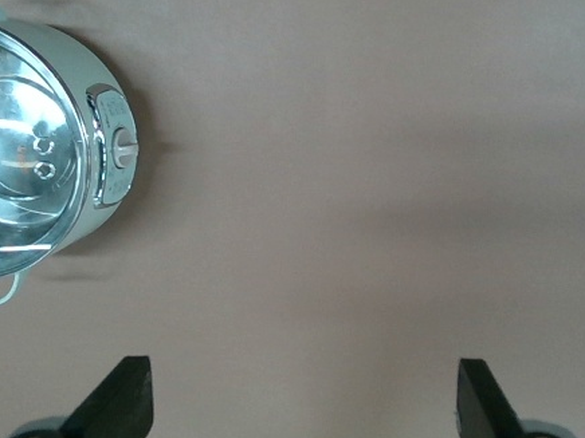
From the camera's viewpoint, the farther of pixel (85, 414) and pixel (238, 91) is pixel (238, 91).
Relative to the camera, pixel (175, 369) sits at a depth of 68.7 cm.
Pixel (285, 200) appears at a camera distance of 62.0 cm.
